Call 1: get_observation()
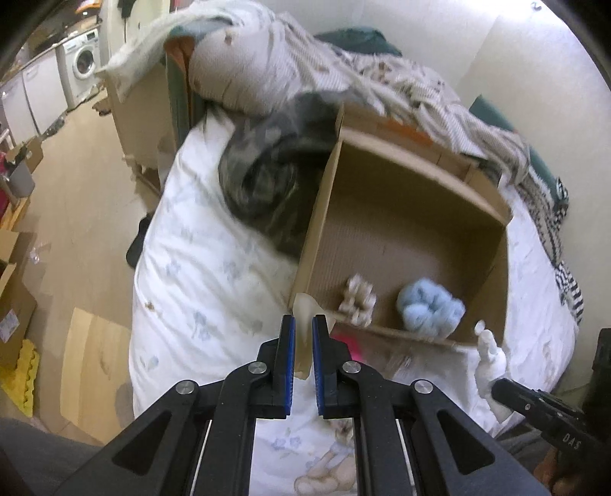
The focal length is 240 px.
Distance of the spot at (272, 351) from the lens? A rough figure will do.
9 cm
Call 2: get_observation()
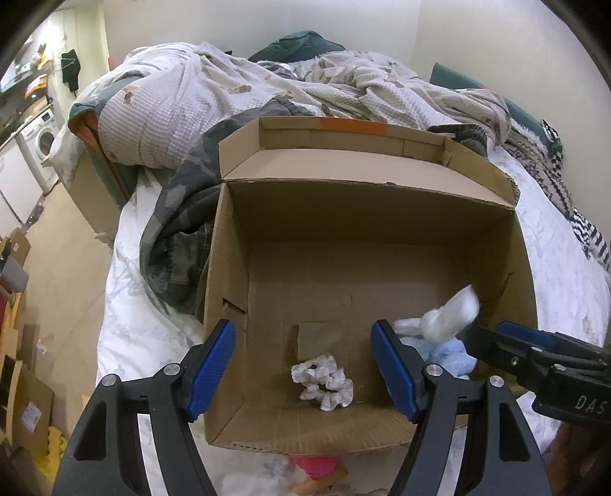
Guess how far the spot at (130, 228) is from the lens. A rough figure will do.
31 cm
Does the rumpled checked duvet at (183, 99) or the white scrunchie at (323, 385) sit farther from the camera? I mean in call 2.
The rumpled checked duvet
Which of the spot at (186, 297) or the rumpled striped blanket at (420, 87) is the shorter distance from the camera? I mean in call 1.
The spot at (186, 297)
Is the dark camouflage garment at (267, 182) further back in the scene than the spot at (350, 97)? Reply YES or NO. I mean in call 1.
NO
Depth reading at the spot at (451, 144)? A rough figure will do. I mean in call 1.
40 cm
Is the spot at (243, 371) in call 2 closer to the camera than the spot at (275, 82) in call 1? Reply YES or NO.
YES
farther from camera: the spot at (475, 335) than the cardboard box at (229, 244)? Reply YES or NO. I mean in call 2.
NO
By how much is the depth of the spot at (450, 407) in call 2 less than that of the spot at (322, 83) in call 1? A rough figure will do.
33 cm
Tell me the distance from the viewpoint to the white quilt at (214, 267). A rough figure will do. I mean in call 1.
27 cm
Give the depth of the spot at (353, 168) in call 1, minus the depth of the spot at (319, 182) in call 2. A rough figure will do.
10 cm
